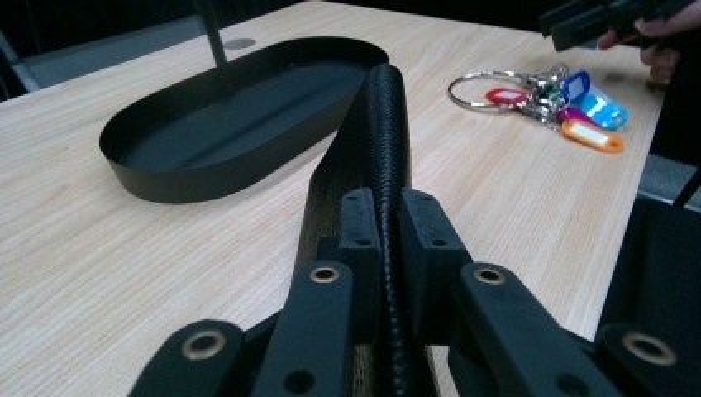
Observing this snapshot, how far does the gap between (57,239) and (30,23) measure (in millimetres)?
1610

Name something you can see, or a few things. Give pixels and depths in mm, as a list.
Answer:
- black oval tray [205, 171]: 250 mm

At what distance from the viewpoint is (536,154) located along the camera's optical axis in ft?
0.97

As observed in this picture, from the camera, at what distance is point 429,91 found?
395 mm

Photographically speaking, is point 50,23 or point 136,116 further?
point 50,23

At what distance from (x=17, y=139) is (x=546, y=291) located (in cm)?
47.1

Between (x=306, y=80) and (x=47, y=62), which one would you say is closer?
(x=306, y=80)

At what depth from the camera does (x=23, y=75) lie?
1212 mm

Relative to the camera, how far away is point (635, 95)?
1.198 ft

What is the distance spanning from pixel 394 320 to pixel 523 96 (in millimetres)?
325

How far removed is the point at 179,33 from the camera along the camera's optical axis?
147.3 centimetres

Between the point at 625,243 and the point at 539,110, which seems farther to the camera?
the point at 539,110

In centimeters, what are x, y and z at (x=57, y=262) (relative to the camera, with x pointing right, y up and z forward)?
(-18.8, -4.1, 22.8)

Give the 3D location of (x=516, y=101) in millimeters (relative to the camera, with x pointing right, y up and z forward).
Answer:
(159, 91, 337)

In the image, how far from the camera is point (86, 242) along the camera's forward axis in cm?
24.0

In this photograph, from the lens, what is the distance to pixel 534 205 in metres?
0.25

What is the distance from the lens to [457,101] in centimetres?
37.3

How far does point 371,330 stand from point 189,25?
5.903 feet
